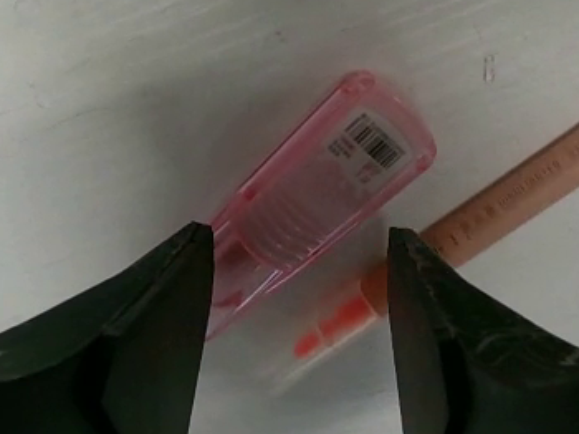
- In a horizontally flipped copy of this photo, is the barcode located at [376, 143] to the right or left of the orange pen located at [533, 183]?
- Right
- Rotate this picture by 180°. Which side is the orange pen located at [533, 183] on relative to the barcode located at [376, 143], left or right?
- Left
